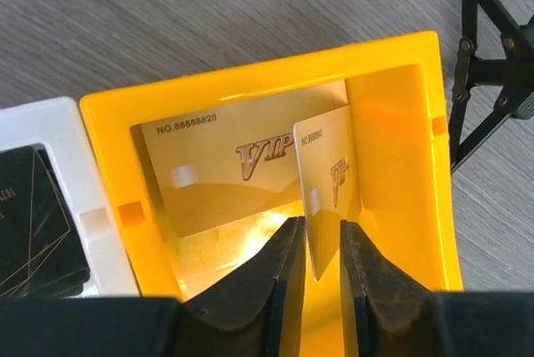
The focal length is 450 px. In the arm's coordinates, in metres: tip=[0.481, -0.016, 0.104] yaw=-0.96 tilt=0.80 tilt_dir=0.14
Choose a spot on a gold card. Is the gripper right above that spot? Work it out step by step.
Gold card: pixel (220, 149)
Where the gripper would land: (260, 190)
Error right in the image ≈ -0.018 m
Error up in the image ≈ 0.020 m
Image right, in the arm's axes = (cos(yaw), sin(yaw)) = (cos(-0.96), sin(-0.96)) = (0.574, -0.819)
Image up, in the arm's axes = (-sin(yaw), cos(yaw)) = (0.819, 0.574)
Move = error right * image right + error up * image up = -0.018 * (0.574, -0.819) + 0.020 * (0.819, 0.574) = (0.006, 0.026) m
New position = tip + move = (0.481, -0.016) + (0.006, 0.026) = (0.487, 0.010) m
Distance to move = sqrt(0.006^2 + 0.026^2) = 0.027 m
Lined up (within 0.02 m)? 0.027 >= 0.02, so no
